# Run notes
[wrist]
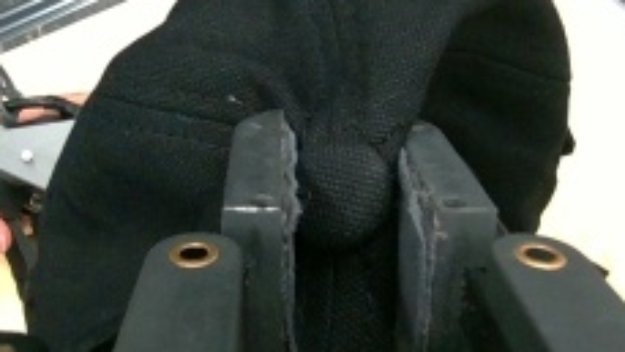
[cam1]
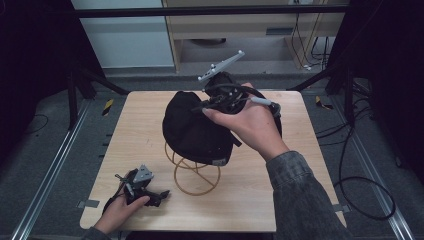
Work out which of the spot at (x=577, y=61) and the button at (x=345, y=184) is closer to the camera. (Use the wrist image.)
the button at (x=345, y=184)

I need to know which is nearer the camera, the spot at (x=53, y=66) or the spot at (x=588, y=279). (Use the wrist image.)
the spot at (x=588, y=279)

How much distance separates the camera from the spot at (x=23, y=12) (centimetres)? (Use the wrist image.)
~125.7 centimeters

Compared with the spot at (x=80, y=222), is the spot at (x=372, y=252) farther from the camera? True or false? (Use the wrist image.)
false

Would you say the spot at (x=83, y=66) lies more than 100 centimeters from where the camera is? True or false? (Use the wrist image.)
false

